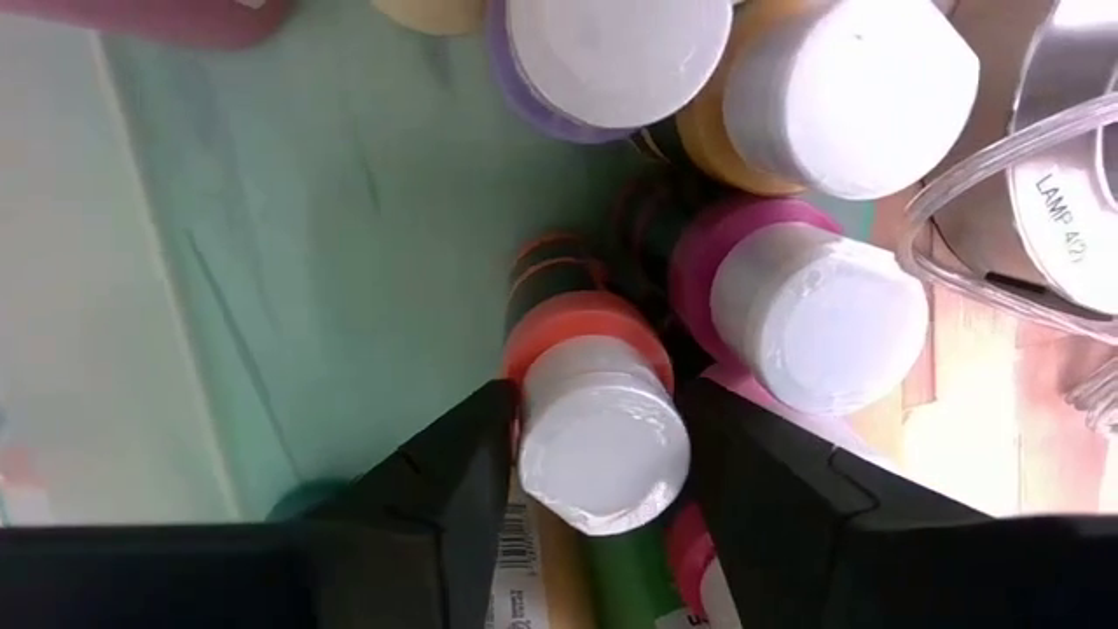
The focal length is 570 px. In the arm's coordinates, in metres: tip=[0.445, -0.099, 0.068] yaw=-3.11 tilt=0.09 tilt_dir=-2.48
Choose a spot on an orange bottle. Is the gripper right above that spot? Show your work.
Orange bottle: at (586, 329)
Where the gripper would land: (610, 407)
Error right in the picture ~ -0.004 m
Error up in the picture ~ 0.017 m
Picture right, in the arm's axes = (cos(yaw), sin(yaw)) = (cos(-3.11), sin(-3.11)) = (-1.000, -0.032)
Picture up, in the arm's axes = (-sin(yaw), cos(yaw)) = (0.032, -1.000)
Move = error right * picture right + error up * picture up = -0.004 * (-1.000, -0.032) + 0.017 * (0.032, -1.000) = (0.005, -0.017) m
Target = tip + move = (0.445, -0.099) + (0.005, -0.017) = (0.450, -0.116) m
Distance to move = sqrt(0.005**2 + (-0.017)**2) = 0.018 m
Lined up (within 0.02 m)? 0.018 < 0.02, so yes
